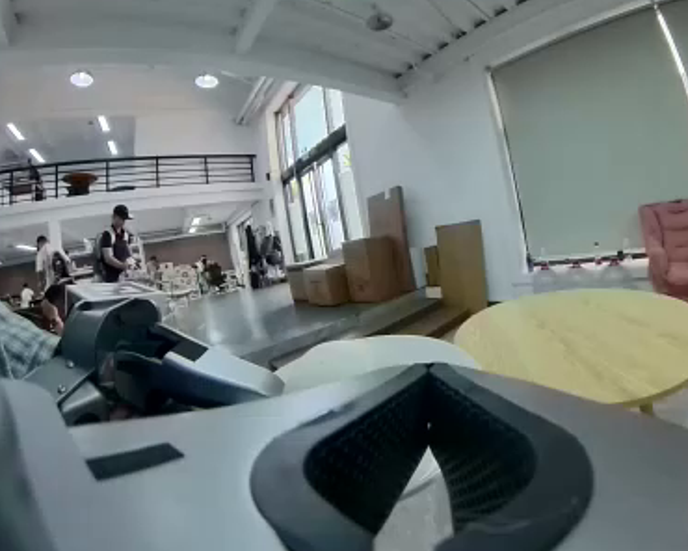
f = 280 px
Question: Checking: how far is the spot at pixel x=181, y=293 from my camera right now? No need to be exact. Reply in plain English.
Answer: That's 12 feet.

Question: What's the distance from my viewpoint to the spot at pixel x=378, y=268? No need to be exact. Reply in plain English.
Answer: Its depth is about 10 feet.

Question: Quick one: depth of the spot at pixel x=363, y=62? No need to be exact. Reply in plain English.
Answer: That's 8 feet.

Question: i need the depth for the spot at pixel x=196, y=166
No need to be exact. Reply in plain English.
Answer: Somewhere near 21 feet.

